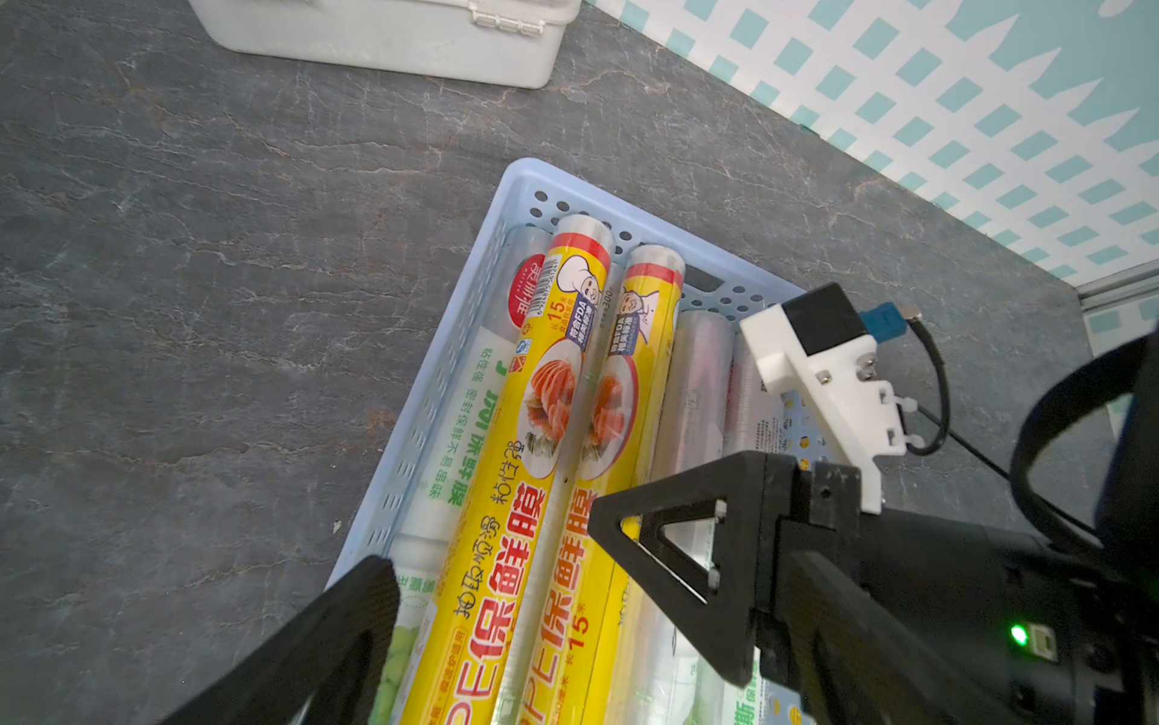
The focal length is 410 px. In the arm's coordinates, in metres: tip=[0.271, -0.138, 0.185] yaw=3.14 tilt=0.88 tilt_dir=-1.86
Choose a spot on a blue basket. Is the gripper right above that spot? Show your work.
Blue basket: pixel (730, 288)
Spot straight below the gripper: (515, 551)
Error right in the picture ≈ 0.146 m
Error up in the picture ≈ 0.154 m
Picture right, in the arm's axes = (cos(yaw), sin(yaw)) = (cos(3.14), sin(3.14)) = (-1.000, 0.002)
Picture up, in the arm's axes = (-sin(yaw), cos(yaw)) = (-0.002, -1.000)
Move = error right * picture right + error up * picture up = 0.146 * (-1.000, 0.002) + 0.154 * (-0.002, -1.000) = (-0.146, -0.154) m
New position = tip + move = (0.271, -0.138) + (-0.146, -0.154) = (0.125, -0.292) m
Length of the move = sqrt((-0.146)^2 + (-0.154)^2) = 0.212 m
Lined up (within 0.02 m)? 0.212 >= 0.02, so no
